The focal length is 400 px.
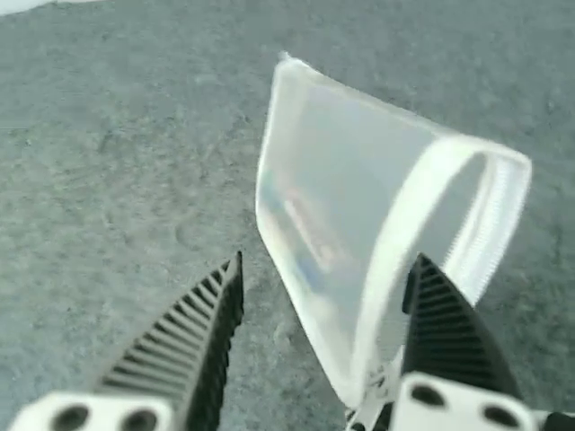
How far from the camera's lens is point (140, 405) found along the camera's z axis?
7.2cm

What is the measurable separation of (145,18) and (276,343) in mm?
346

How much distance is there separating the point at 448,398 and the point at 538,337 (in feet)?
0.893

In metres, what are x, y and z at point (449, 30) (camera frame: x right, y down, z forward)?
(0.160, -0.185, 0.399)

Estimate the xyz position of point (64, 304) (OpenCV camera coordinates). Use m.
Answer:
(-0.171, 0.066, 0.313)

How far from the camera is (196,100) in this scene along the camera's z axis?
1.233ft

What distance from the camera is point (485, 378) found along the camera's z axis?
78 millimetres

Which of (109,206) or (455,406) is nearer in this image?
(455,406)

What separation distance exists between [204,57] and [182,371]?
366 millimetres

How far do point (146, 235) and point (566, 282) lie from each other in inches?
12.75

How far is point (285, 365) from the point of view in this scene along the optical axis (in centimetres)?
28.9

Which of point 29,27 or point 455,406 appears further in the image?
point 29,27

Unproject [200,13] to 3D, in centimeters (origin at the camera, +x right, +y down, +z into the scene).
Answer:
(-8.7, -20.9, 41.4)

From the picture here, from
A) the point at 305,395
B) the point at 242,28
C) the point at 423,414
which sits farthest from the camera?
the point at 242,28

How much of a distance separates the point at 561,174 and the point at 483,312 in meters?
0.135

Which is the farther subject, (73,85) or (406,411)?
(73,85)

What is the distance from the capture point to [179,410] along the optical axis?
75mm

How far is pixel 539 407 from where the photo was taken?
0.901 feet

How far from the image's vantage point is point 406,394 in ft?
0.236

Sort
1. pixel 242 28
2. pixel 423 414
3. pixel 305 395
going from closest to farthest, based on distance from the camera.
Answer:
1. pixel 423 414
2. pixel 305 395
3. pixel 242 28

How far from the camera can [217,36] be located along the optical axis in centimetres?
40.3

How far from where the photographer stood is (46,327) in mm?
307

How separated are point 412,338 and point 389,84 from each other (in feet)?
1.086
